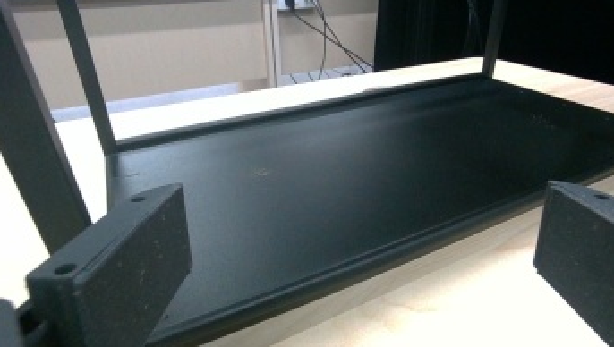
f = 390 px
Question: Which of the spot at <516, 56> and the spot at <546, 287> is at the greater distance from the camera?
Answer: The spot at <516, 56> is deeper.

Question: Which of the spot at <421, 16> and the spot at <228, 183> is at the greater distance from the camera?
Answer: The spot at <421, 16> is deeper.

Question: Which of the spot at <249, 254> and the spot at <222, 77> is at the greater distance from the camera?
Answer: The spot at <222, 77> is deeper.

Question: Depth estimate for the spot at <165, 90>, please. Report lengths in centimetres.
Answer: I'd estimate 135.8 cm.

Question: How far do you reckon the spot at <546, 287> is from the spot at <165, 90>, in centimetres?
Answer: 137.8 cm

Question: How far do you reckon the spot at <421, 16> is from the spot at <228, 183>, in centimetres?
Answer: My estimate is 127.1 cm.

Question: I'd like to know the distance between the spot at <249, 254> and the spot at <516, 56>. Report lengths in centimetres.
Answer: approx 115.3 cm

